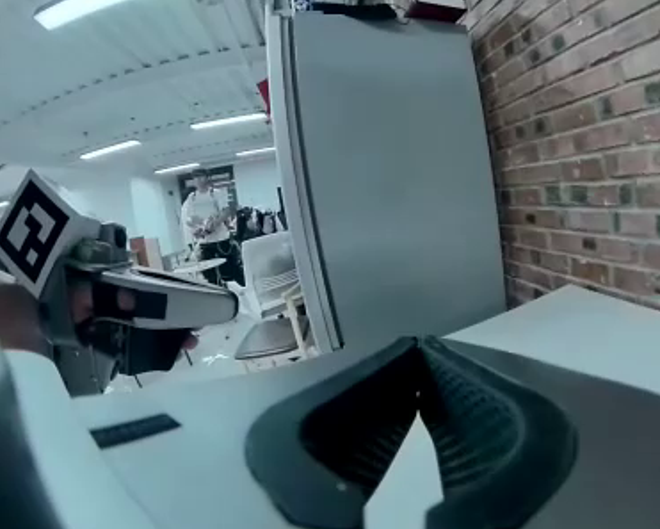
**Report the depth value at the spot at pixel (468, 152). I need it in millimetres. Answer in JSON.**
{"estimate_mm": 590}

**Report the depth value at the spot at pixel (643, 182). I need it in millimetres. Answer in JSON.**
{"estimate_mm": 249}

**Report the depth value at the spot at pixel (461, 127). I need it in millimetres. Answer in JSON.**
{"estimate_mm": 574}

